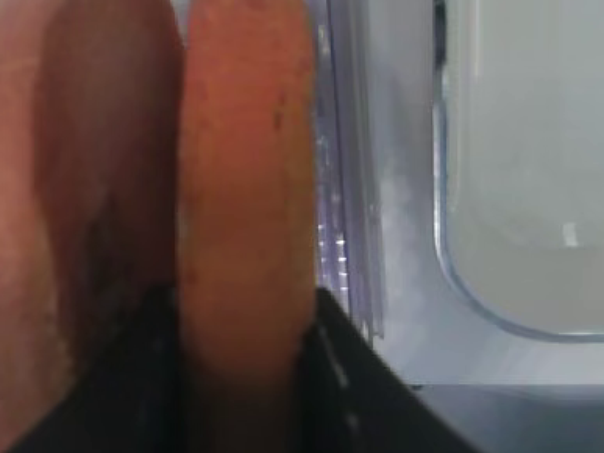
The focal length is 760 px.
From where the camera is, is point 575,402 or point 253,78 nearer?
point 253,78

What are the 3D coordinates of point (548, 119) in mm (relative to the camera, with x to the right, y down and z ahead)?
(58, -26, 186)

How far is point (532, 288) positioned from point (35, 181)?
136 mm

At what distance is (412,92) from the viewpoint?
0.595ft

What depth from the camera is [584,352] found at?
0.22 metres

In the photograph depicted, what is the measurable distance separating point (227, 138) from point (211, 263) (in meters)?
0.01

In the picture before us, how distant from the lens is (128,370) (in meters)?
0.09

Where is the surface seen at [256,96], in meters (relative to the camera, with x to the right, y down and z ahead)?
(-0.005, -0.016, 0.093)

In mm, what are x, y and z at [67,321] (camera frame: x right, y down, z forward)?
(-30, 12, 99)

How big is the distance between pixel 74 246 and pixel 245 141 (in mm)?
28

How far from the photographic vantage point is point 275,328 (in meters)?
0.10

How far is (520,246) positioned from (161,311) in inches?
4.77

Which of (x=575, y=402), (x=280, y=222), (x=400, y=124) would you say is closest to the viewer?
(x=280, y=222)

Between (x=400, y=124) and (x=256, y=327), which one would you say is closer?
(x=256, y=327)

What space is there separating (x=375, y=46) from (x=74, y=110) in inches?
3.58

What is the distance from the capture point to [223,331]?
0.10 metres

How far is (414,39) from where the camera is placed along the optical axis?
0.17 m

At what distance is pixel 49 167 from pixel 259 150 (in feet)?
0.09

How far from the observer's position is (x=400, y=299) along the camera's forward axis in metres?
0.21

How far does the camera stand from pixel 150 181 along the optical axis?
0.431ft

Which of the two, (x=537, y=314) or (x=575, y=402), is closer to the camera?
(x=537, y=314)

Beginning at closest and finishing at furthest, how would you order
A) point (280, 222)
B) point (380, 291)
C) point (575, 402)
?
1. point (280, 222)
2. point (380, 291)
3. point (575, 402)

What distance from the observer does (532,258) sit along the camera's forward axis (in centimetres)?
20.1
